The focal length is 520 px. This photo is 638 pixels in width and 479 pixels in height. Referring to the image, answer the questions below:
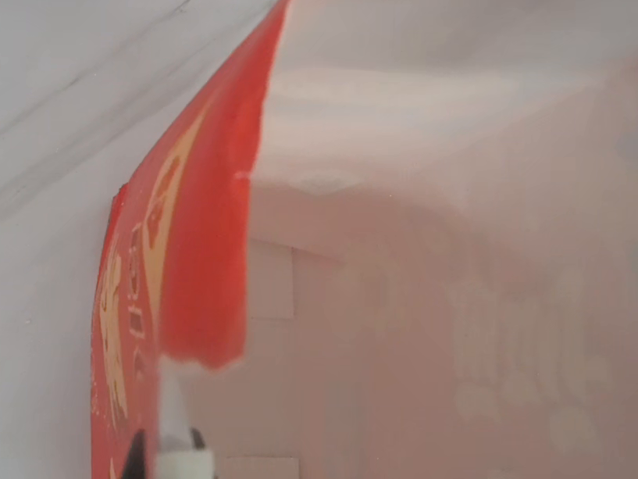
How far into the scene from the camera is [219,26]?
13.08 inches

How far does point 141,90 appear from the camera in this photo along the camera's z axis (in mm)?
310

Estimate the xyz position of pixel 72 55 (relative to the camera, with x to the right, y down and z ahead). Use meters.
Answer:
(-0.152, -0.107, 0.294)

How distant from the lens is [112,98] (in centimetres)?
30.2

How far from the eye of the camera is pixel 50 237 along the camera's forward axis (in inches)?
11.20

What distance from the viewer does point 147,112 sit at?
311mm

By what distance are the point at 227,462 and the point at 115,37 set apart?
0.241m

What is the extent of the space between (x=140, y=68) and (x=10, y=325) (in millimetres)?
166

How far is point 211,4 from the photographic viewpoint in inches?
13.04

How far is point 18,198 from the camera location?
27.8cm

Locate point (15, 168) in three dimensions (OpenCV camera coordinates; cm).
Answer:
(-17.9, -3.8, 27.8)

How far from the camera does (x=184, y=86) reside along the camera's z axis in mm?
320

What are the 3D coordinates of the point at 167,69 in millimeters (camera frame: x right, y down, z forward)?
(-95, -102, 317)

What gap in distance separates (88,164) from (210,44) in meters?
0.110

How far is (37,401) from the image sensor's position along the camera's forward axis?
0.913 feet

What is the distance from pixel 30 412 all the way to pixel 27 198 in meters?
0.114
